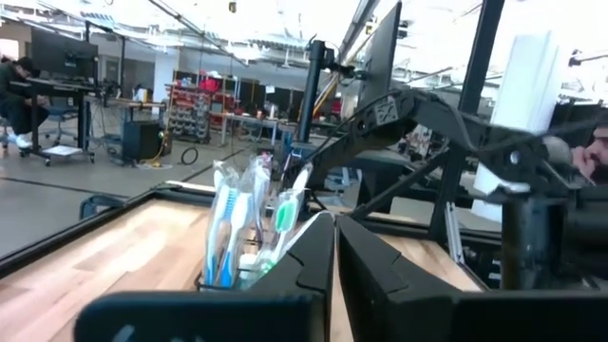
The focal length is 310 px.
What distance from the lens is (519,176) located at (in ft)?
1.067

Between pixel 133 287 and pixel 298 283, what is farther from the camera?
pixel 133 287

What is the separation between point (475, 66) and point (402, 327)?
735 mm

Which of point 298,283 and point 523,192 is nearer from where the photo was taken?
point 298,283

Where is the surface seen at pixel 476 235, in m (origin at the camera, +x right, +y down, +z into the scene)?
(0.433, 0.156, 0.781)

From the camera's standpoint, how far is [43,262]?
0.424m

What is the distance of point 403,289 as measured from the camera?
0.058m

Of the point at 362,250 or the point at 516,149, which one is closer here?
the point at 362,250

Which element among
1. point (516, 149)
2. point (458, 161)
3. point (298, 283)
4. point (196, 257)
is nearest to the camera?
point (298, 283)

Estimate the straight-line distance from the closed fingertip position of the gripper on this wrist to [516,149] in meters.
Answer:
0.311

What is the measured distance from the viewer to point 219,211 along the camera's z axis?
28.2 centimetres

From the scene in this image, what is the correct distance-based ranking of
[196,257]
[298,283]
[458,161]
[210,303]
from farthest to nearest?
[458,161], [196,257], [298,283], [210,303]

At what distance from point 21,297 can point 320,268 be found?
0.462 m

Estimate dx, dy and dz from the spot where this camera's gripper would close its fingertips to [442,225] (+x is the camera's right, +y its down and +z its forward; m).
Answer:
(0.323, 0.107, 0.643)

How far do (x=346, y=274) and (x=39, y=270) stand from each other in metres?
0.498

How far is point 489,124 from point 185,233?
527 mm

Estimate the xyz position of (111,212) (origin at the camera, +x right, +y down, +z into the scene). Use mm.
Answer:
(-378, 74, 591)

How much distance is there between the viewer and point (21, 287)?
0.374 meters

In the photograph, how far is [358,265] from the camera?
7.6 centimetres

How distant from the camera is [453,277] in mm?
588

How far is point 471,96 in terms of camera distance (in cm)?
66.8

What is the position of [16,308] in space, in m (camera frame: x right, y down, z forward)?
(-0.325, 0.150, 0.342)

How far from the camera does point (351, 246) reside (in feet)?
0.270

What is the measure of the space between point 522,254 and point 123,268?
1.663ft

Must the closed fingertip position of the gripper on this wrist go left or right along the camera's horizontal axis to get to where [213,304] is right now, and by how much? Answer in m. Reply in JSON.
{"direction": "left", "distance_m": 0.021}

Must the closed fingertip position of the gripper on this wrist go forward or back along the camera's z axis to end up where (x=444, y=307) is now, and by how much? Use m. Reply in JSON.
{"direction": "back", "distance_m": 0.070}

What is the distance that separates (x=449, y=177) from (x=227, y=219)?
2.046 feet
